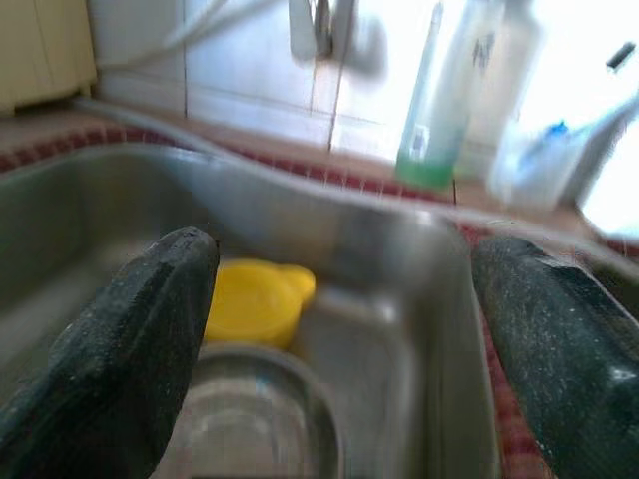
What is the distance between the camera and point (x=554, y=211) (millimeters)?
388 mm

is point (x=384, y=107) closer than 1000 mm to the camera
yep

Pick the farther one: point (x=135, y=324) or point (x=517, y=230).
point (x=517, y=230)

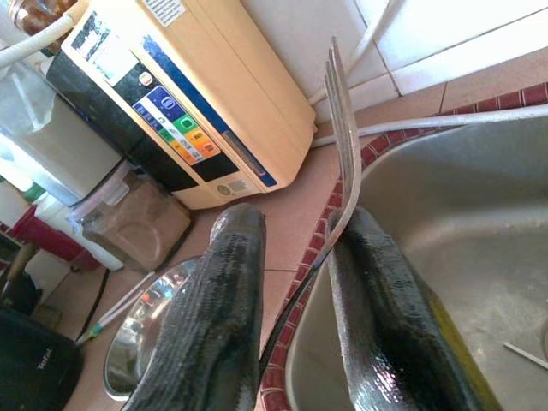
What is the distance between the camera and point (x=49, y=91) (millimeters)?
460 mm

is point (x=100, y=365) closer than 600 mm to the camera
yep

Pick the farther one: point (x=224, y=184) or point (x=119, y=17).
point (x=224, y=184)

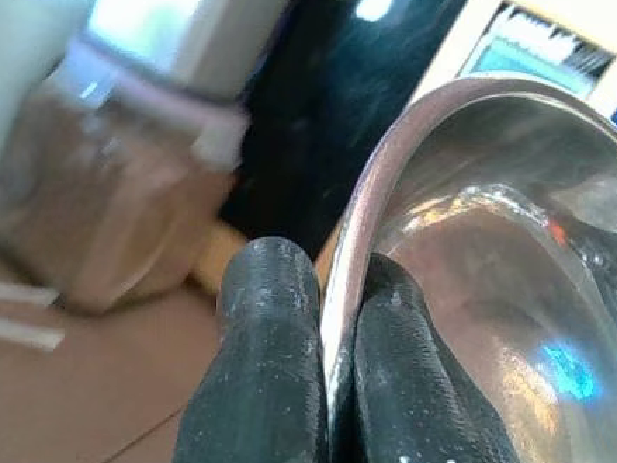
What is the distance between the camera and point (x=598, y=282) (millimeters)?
176 mm

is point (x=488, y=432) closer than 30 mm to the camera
nope

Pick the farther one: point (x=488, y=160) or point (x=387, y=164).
point (x=488, y=160)

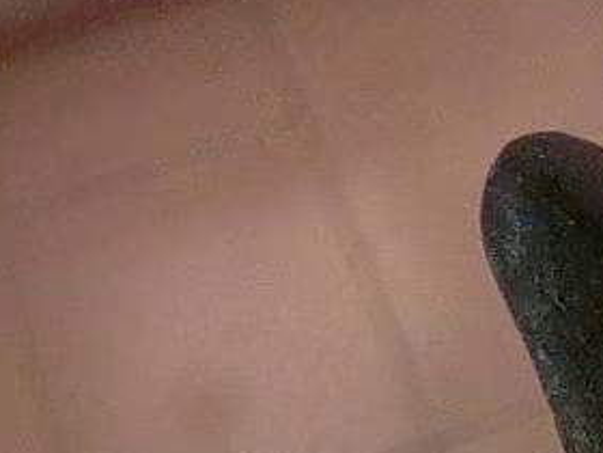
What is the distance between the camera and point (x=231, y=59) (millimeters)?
787 mm

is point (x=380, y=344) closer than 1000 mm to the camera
yep

